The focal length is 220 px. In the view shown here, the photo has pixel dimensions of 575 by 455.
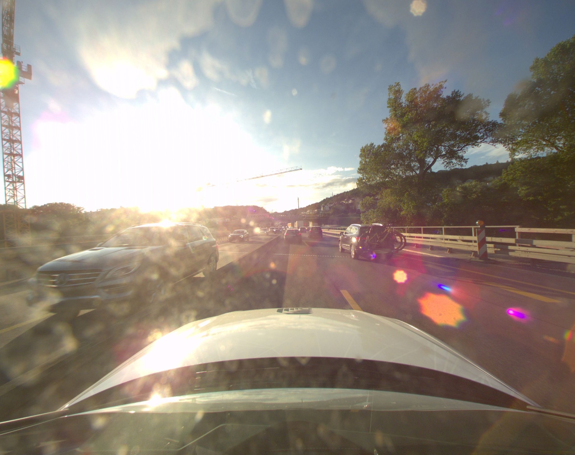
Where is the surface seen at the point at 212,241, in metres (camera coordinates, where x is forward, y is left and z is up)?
(7.46, 2.72, -0.52)

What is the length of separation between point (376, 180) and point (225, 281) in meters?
42.6

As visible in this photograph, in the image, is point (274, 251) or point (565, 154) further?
point (565, 154)

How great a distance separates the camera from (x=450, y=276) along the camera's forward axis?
242 inches

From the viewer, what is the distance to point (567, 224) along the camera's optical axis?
78.9 ft

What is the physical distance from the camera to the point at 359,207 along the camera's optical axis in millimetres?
46419

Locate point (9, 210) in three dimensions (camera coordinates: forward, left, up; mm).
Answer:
(38604, 50558, 2687)

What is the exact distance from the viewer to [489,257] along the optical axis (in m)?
8.13

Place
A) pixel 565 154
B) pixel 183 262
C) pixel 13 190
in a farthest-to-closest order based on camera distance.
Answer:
pixel 13 190, pixel 565 154, pixel 183 262

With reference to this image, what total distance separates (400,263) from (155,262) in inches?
314

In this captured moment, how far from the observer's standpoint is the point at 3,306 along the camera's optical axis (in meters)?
4.74

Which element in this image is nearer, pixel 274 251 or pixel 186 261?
pixel 186 261

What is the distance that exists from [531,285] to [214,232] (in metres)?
9.06

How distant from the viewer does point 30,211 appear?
134 feet

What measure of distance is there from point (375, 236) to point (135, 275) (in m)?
7.40

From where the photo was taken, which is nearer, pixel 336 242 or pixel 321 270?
pixel 321 270

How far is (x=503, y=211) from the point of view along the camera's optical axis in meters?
27.1

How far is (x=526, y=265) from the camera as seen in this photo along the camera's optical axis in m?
6.81

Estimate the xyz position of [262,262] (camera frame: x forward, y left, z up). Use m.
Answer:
(9.63, 1.30, -1.60)

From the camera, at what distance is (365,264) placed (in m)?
8.39

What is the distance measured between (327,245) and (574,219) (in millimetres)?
28575

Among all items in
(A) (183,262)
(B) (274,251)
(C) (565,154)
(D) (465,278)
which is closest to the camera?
(A) (183,262)

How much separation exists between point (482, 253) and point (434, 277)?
3.20 metres
